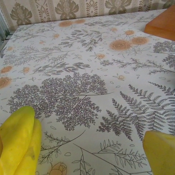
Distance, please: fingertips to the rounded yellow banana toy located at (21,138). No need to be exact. about 6 cm
